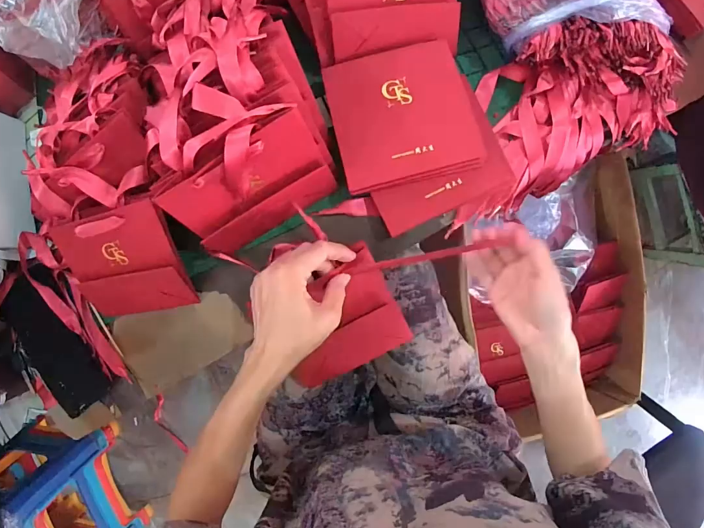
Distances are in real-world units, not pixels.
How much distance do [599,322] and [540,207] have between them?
0.304m

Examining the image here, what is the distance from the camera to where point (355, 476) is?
12.90 inches

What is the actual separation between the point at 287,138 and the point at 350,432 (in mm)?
366

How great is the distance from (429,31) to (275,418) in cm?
50.7

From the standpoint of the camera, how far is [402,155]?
37.9cm

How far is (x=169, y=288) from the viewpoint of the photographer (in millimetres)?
393

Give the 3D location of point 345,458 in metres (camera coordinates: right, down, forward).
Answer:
(-0.012, 0.194, 0.366)

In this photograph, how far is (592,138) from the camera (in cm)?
40.6

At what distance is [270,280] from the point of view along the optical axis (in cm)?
34.1

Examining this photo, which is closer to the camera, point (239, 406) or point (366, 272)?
point (239, 406)

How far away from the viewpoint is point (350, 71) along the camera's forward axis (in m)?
0.383

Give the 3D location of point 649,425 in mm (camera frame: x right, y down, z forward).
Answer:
(909, 537, 923)

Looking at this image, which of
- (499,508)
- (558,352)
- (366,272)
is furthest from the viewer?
(366,272)

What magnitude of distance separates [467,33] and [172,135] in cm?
34.9

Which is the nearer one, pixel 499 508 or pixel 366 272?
pixel 499 508

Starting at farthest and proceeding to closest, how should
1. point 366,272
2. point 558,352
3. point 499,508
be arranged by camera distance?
1. point 366,272
2. point 558,352
3. point 499,508

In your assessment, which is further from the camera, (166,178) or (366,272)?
(366,272)

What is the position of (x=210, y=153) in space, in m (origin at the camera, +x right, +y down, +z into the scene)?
(-0.110, -0.082, 0.283)

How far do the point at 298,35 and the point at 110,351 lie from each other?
43.7 centimetres

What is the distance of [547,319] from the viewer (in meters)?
0.328

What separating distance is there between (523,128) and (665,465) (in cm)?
71.5

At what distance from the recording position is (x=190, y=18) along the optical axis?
0.326m

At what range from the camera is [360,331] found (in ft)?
1.479
